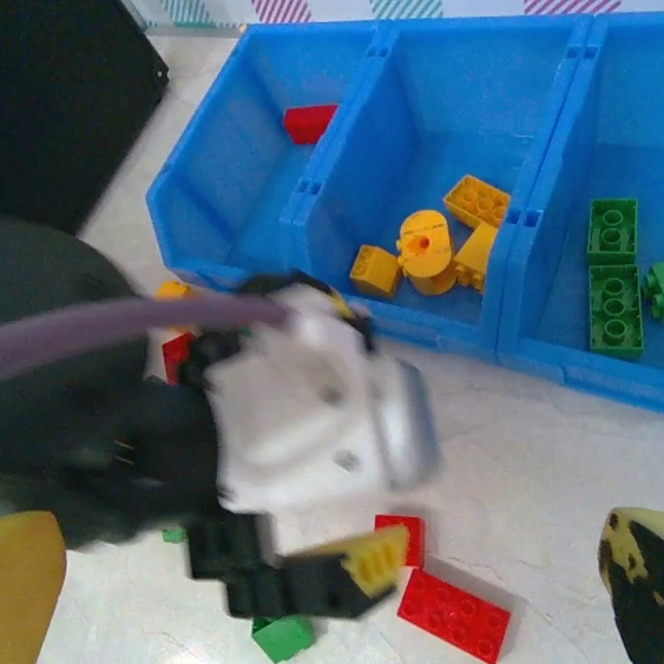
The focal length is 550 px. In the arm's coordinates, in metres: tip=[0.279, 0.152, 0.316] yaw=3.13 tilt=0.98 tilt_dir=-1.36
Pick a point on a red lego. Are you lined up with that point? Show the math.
Red lego: at (436, 607)
Where the gripper would land if lowered vertically: (474, 595)
Offset right in the picture: about -0.025 m
Offset up in the picture: about -0.006 m
Picture right, in the arm's axes = (cos(yaw), sin(yaw)) = (cos(3.13), sin(3.13)) = (-1.000, 0.012)
Picture up, in the arm's axes = (-sin(yaw), cos(yaw)) = (-0.012, -1.000)
Move = offset right * picture right + offset up * picture up = -0.025 * (-1.000, 0.012) + (-0.006) * (-0.012, -1.000) = (0.025, 0.006) m
Goal = tip + move = (0.279, 0.152) + (0.025, 0.006) = (0.304, 0.158) m
Length of the move = sqrt(0.025^2 + 0.006^2) = 0.026 m
Lined up (within 0.02 m)? 0.026 >= 0.02, so no
